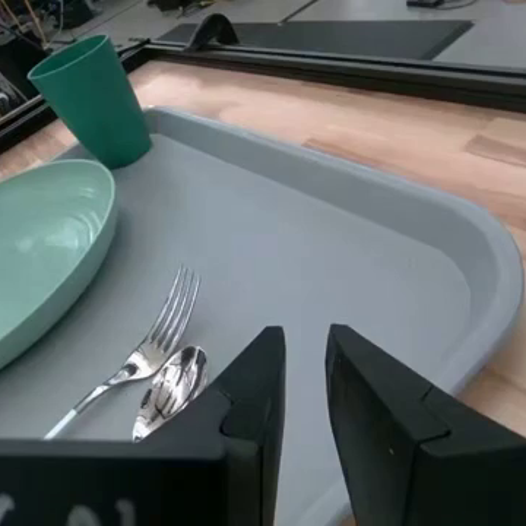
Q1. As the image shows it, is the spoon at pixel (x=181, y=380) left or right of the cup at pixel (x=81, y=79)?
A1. right

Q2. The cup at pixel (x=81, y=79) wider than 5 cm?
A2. yes

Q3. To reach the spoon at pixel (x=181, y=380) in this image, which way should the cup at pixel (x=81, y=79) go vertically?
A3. down

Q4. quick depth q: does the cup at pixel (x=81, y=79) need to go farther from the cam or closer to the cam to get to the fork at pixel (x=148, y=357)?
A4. closer

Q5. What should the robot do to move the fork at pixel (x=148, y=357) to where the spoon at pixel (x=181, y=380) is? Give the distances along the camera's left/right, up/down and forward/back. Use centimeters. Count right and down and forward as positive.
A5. (2.3, 0.7, -2.4)

